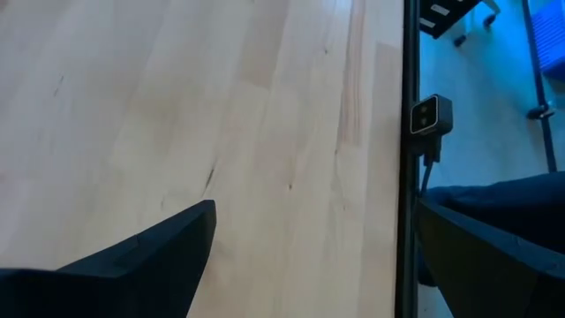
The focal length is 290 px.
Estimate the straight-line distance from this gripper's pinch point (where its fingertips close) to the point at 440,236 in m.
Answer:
0.044

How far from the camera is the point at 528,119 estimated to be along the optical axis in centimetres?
179.7

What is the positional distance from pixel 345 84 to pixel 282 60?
0.091m

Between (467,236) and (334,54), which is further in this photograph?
(334,54)

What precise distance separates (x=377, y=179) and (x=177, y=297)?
0.319 metres

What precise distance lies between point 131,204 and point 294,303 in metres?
0.189

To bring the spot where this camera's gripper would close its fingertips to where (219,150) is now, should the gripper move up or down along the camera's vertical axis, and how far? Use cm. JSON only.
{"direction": "up", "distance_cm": 3.2}

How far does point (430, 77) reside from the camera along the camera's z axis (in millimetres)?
1626

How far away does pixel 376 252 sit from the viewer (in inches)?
13.13

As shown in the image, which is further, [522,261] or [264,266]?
[264,266]

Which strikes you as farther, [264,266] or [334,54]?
[334,54]

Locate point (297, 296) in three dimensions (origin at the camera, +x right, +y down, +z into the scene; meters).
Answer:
(0.013, 0.138, 0.293)

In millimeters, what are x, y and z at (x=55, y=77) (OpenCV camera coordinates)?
(-230, -85, 282)

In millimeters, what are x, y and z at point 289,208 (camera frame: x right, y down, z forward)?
(4, 52, 316)

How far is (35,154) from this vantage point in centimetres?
25.9

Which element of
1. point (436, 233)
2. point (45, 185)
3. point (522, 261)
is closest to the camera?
point (522, 261)

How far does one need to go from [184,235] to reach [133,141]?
244 millimetres

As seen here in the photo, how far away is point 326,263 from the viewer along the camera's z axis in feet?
1.022

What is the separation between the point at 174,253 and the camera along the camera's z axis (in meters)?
0.076

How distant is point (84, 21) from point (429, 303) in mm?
1386

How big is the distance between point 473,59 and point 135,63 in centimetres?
209.3

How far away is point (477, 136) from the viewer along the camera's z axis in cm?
161.3

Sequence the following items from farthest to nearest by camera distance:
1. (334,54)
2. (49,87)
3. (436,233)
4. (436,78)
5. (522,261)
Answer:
(436,78)
(334,54)
(49,87)
(436,233)
(522,261)

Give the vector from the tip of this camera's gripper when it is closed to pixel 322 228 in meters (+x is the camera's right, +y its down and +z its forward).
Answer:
(0.032, 0.055, 0.212)

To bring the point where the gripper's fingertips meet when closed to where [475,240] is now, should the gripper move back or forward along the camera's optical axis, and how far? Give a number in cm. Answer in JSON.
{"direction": "back", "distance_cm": 3.6}

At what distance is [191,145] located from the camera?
303 mm

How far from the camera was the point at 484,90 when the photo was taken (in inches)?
68.74
